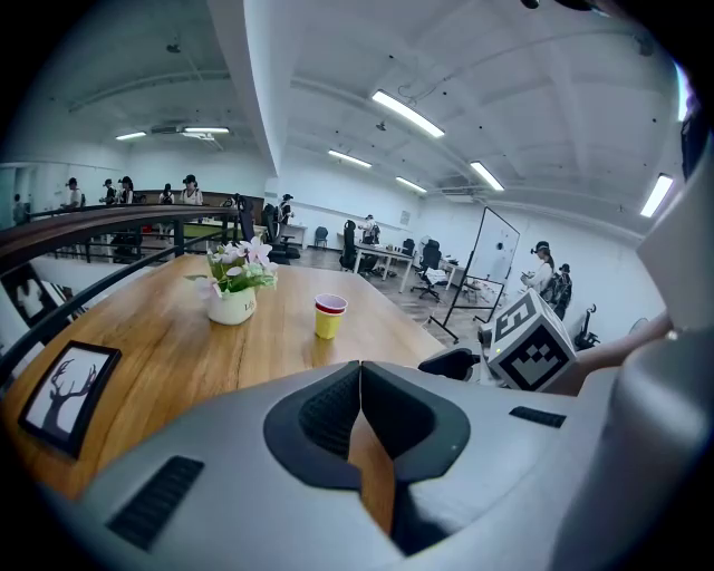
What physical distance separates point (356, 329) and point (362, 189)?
598.0 cm

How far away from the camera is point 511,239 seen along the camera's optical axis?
2081 mm

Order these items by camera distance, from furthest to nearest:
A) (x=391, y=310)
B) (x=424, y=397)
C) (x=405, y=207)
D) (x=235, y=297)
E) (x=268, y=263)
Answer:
1. (x=405, y=207)
2. (x=391, y=310)
3. (x=268, y=263)
4. (x=235, y=297)
5. (x=424, y=397)

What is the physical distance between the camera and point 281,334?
0.37m

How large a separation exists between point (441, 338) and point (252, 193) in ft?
19.78

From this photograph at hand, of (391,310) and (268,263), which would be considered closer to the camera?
(268,263)

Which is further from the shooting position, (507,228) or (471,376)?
(507,228)

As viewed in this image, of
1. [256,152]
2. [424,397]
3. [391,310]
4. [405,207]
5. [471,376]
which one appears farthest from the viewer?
[405,207]

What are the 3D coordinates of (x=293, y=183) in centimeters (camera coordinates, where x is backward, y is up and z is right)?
(-475.0, 316.7, -201.1)

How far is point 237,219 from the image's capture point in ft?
5.97

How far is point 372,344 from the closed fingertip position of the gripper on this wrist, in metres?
0.33

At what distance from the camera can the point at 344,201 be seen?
212.20 inches

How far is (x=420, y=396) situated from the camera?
2.43 inches

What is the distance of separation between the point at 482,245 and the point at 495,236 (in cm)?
34.9

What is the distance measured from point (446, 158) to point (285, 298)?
4.88 meters

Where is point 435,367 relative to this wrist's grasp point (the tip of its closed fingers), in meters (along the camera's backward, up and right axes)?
(-0.129, -0.084, 0.118)

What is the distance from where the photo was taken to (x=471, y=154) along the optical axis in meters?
3.01

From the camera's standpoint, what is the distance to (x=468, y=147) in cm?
282.7

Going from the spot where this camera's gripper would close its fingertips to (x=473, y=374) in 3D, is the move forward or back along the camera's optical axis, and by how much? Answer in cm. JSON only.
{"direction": "forward", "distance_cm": 4.5}

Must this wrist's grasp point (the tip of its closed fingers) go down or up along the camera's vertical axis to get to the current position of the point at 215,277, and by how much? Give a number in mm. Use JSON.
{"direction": "up", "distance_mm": 65}

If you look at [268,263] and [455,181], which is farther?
[455,181]

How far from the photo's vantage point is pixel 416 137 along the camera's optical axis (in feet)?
9.52

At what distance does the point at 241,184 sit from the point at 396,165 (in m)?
4.91

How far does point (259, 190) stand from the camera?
173.70 inches

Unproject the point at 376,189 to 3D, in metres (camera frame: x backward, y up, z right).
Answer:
(-5.521, 3.326, 0.694)

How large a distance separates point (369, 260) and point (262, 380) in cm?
344.1

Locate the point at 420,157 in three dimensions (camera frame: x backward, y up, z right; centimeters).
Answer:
(-393.9, 350.8, 177.1)
